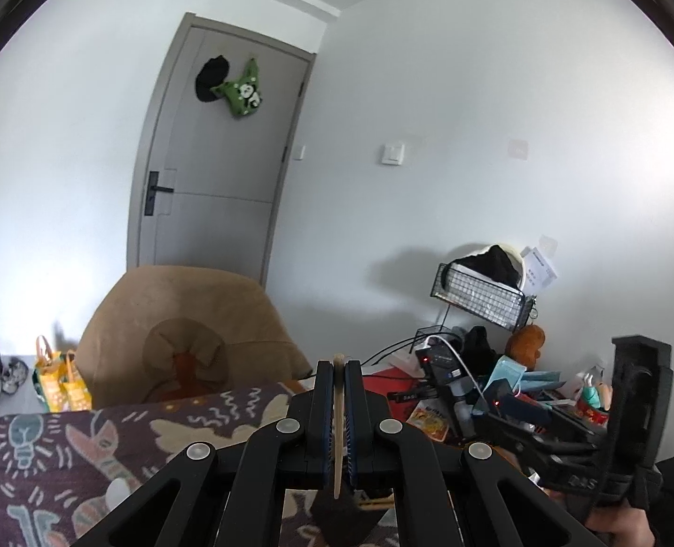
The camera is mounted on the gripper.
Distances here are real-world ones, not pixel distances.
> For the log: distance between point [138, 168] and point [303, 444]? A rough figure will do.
Roughly 62 inches.
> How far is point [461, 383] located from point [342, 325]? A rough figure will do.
Roughly 31 inches.
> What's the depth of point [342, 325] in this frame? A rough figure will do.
Roughly 50 inches.
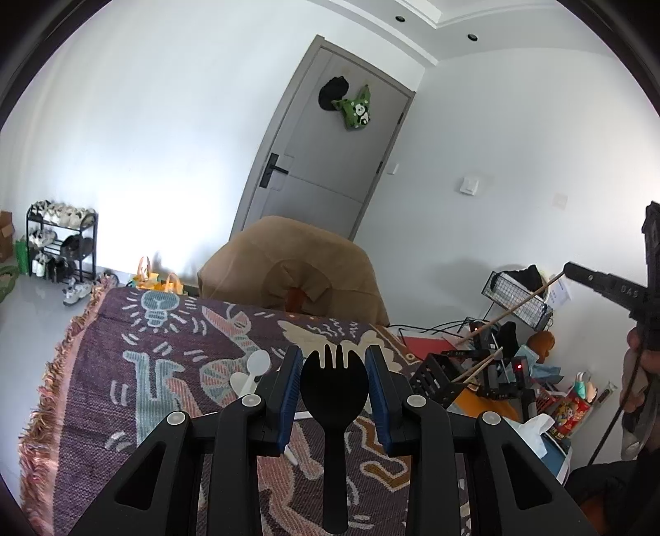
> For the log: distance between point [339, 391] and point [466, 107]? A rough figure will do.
Roughly 66 inches.
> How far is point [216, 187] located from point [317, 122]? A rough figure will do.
Roughly 31 inches.
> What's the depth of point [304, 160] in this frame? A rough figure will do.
Roughly 60 inches.
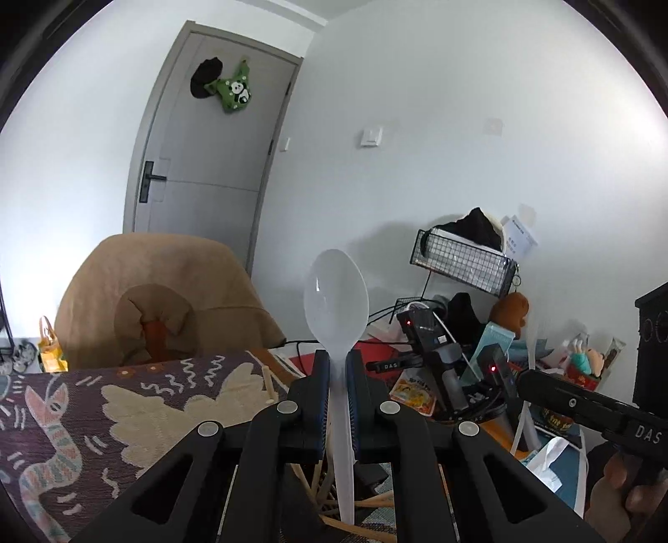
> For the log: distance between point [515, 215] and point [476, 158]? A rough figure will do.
Roughly 8 inches.
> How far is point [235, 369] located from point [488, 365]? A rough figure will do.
Roughly 16 inches.
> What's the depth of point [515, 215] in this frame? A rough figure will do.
Roughly 22 inches.
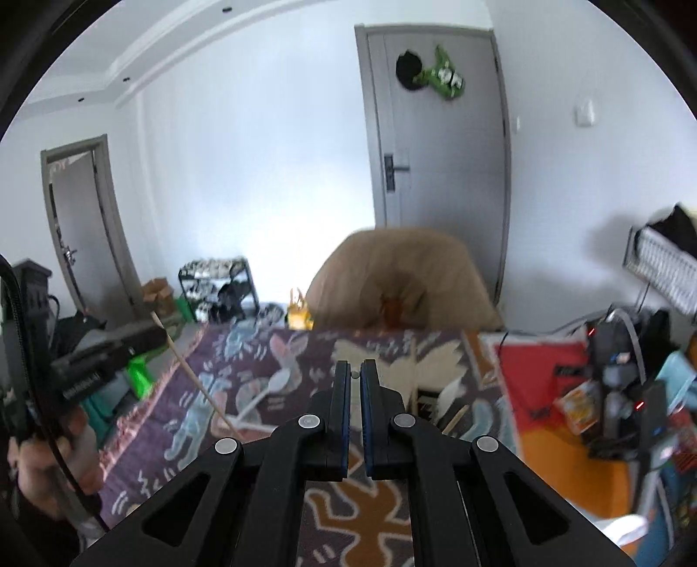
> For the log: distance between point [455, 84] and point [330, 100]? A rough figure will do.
Roughly 30 inches.
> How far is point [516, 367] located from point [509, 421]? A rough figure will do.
Roughly 6 inches.
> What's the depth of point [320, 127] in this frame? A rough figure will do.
Roughly 56 inches.
